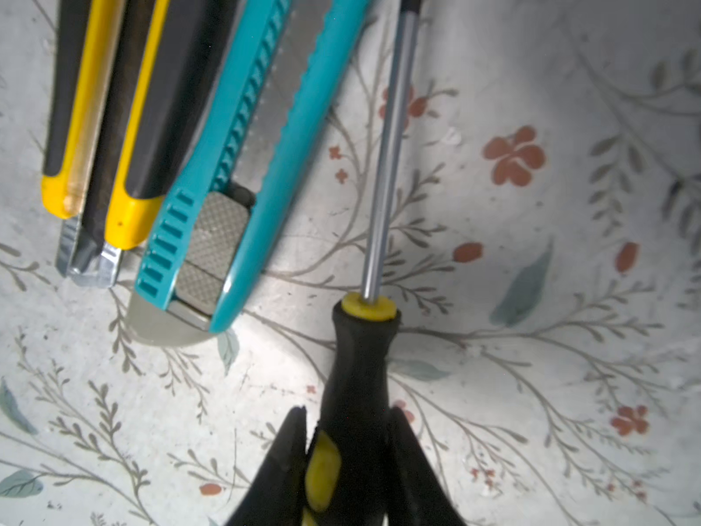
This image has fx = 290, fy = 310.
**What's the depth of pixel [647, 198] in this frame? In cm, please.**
Its depth is about 8.9 cm.

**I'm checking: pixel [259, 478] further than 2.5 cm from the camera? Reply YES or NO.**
YES

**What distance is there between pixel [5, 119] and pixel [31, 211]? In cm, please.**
2.8 cm

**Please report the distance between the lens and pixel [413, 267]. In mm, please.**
It's roughly 99 mm from the lens.

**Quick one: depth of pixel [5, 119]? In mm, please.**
The camera is 91 mm from pixel [5, 119].

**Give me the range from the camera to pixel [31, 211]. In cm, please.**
Roughly 10.0 cm.

